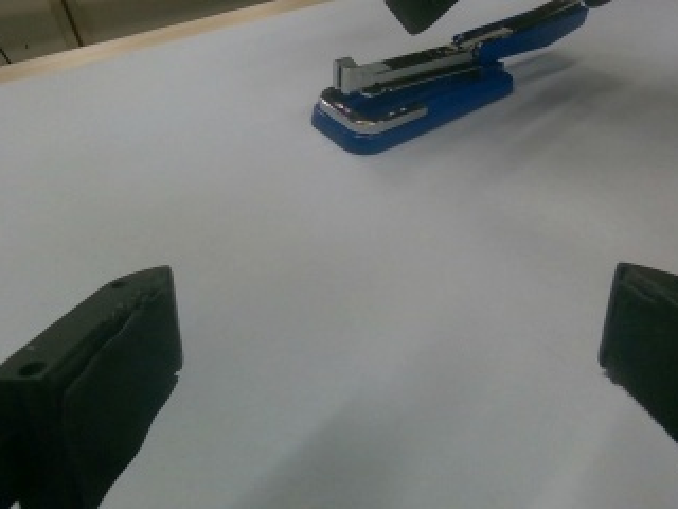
measured depth of the stapler at (414, 90) ... 26.7 centimeters
further back: point (619, 49) or point (484, 325) ... Point (619, 49)
spatial distance the stapler at (414, 90) to point (295, 448) ... 20.7 centimeters
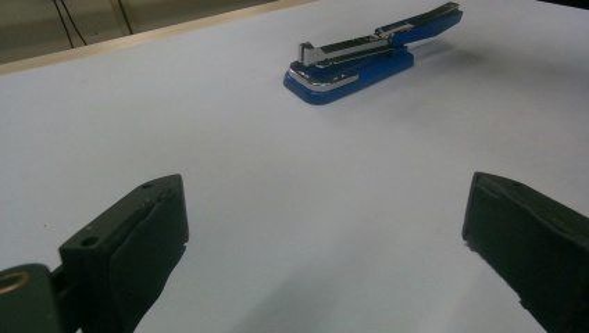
measured depth of point (389, 183) ... 19.4 centimeters
further back: the stapler at (361, 60) or point (417, 163) ... The stapler at (361, 60)
spatial distance the stapler at (361, 60) to point (128, 21) ... 135.0 centimeters
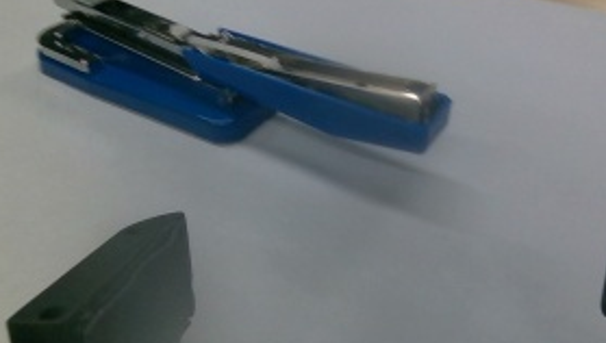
measured depth of the stapler at (255, 77) ... 19.3 centimeters
further back: point (350, 150) or point (379, 298) ... Point (350, 150)
spatial distance point (379, 298) to the stapler at (255, 77) ... 9.9 centimeters
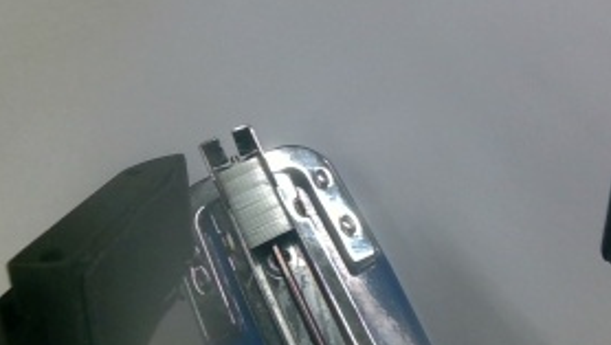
measured depth of point (16, 1) ... 22.2 centimeters
further back: the stapler at (317, 286) or point (315, 9) ... Point (315, 9)
spatial distance the stapler at (317, 286) to point (396, 95) ... 8.9 centimeters
